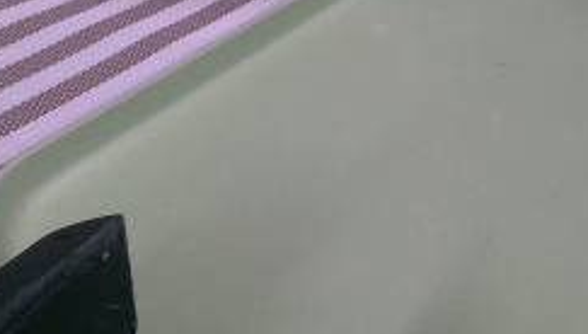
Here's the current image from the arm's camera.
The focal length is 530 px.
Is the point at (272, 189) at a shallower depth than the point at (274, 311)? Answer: No.
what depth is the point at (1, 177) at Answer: Approx. 17.3 centimeters.
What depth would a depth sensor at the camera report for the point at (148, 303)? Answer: Approx. 15.9 centimeters.
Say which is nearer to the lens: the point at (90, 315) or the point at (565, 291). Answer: The point at (90, 315).
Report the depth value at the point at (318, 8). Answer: Approx. 25.7 centimeters.
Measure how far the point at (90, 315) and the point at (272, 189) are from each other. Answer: Approx. 11.5 centimeters.
